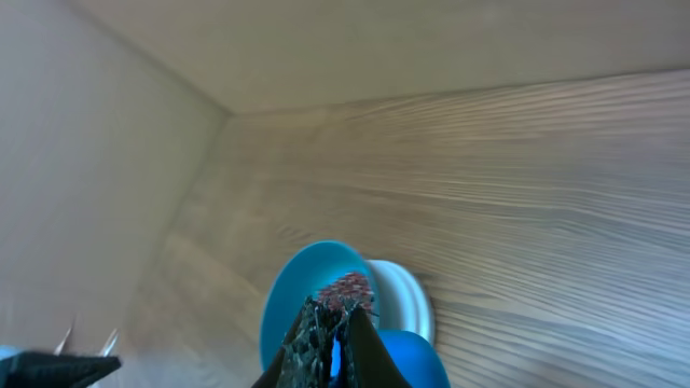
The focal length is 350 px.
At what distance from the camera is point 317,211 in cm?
58.4

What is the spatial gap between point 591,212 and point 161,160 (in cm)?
100.3

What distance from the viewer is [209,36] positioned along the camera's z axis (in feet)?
2.117

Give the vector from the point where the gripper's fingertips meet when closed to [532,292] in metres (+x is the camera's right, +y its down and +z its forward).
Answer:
(0.177, 0.059, 0.229)

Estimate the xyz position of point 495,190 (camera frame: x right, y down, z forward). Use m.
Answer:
(0.172, -0.002, 0.391)

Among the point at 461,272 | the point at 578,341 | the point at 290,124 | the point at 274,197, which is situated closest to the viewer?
the point at 578,341

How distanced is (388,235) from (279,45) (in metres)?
0.359

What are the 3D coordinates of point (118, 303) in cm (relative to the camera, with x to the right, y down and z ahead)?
(-62.5, 31.0, 96.7)

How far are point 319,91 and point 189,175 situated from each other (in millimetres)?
576

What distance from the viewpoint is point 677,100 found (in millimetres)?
310

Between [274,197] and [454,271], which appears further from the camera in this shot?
[274,197]

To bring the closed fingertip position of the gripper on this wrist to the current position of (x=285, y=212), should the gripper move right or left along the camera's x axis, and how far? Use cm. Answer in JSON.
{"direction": "left", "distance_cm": 10.5}

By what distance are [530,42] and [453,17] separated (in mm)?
85

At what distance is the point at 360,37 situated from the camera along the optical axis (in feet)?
1.547

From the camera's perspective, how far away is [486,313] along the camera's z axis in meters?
0.342

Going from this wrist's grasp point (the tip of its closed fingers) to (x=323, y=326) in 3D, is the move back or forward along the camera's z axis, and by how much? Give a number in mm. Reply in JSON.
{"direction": "back", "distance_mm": 19}

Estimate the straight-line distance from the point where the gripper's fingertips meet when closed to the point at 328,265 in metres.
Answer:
0.332

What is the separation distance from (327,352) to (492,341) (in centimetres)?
32.1

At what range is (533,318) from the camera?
1.031 ft

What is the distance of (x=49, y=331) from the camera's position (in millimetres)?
882

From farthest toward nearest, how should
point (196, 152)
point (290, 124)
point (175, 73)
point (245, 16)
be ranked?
point (196, 152), point (175, 73), point (290, 124), point (245, 16)

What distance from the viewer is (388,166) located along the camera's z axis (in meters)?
0.517

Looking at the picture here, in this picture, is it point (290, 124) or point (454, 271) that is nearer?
point (454, 271)

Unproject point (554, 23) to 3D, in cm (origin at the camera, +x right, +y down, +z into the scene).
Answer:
(20.5, -16.3, 33.3)

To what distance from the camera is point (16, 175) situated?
0.803m

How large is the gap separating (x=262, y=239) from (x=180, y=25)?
1.419 feet
